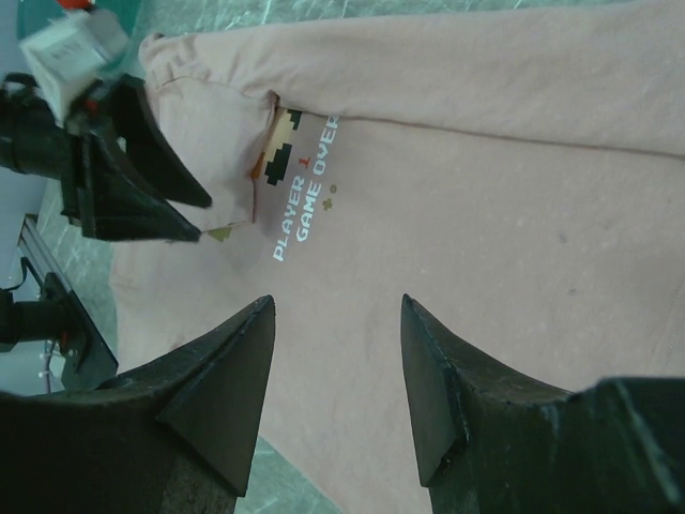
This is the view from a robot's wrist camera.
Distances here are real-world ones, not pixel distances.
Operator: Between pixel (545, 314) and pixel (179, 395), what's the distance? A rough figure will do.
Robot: about 9 inches
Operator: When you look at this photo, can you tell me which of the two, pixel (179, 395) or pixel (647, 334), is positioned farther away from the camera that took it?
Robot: pixel (647, 334)
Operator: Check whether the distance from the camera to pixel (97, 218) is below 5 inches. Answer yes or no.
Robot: no
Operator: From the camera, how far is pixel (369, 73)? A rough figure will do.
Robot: about 13 inches
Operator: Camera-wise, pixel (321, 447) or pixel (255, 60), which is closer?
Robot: pixel (321, 447)
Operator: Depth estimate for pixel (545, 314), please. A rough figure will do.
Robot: about 10 inches
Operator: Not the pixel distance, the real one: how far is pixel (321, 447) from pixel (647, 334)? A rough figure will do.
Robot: about 10 inches
